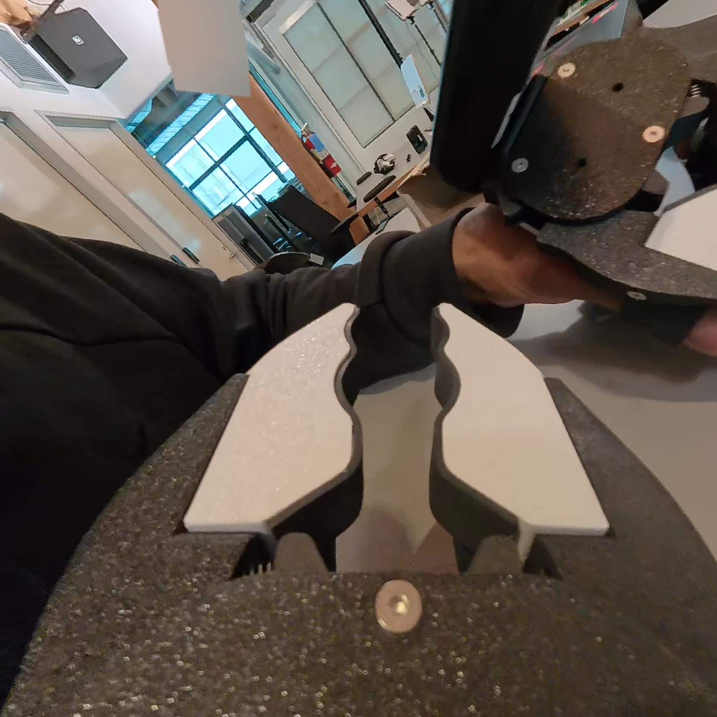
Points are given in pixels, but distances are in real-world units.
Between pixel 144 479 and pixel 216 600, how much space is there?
3.1 centimetres

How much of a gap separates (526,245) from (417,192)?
1.277ft

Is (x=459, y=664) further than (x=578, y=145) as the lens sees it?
No

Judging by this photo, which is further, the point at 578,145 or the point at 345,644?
the point at 578,145

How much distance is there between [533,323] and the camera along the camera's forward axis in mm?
243

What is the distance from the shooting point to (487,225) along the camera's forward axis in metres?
0.176

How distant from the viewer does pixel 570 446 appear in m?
0.074

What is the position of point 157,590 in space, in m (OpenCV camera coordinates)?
(-0.027, 0.032, 0.060)

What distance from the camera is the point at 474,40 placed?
0.300 feet

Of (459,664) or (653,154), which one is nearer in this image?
(459,664)

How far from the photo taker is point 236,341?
0.353 metres

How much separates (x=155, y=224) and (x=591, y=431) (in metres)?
3.817

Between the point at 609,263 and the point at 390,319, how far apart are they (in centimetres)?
14.5

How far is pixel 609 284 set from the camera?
123 millimetres

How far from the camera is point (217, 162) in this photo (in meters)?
4.881

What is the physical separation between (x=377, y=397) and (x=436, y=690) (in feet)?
0.883

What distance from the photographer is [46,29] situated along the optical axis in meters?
3.237

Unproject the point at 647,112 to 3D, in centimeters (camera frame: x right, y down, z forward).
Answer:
(9.7, -8.2, 11.5)

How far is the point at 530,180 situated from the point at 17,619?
268 millimetres

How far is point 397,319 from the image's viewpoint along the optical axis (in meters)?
0.244

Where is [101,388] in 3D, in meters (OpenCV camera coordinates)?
(-0.153, 0.016, 0.256)
